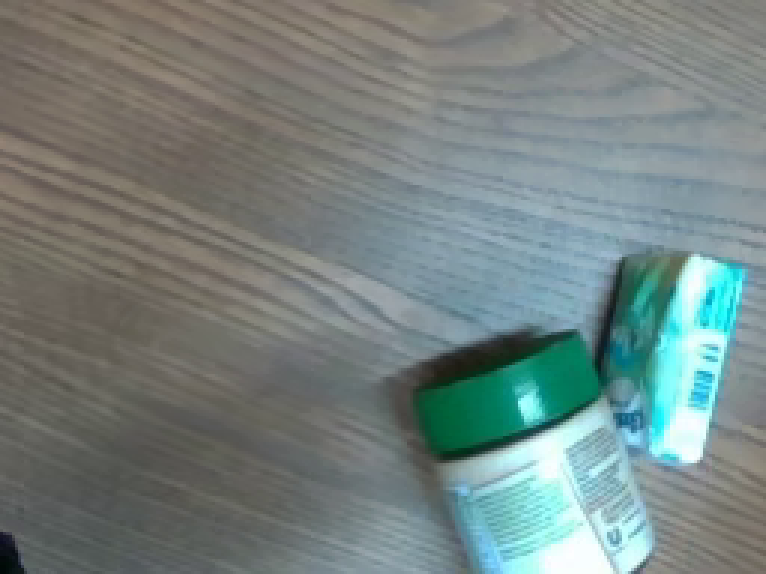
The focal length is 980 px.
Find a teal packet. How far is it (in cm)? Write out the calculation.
Location: (677, 291)
Opposite edges: (642, 447), (688, 255)
Span in pixels = sqrt((688 - 642)^2 + (447 - 255)^2) = 197 px
Real span ≈ 7.2 cm
Depth = focal length * real span / span in pixels = 980 * 7.2 / 197 = 35.8 cm
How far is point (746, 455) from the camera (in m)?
0.406
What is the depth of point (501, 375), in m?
0.326
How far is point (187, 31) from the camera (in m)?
0.378
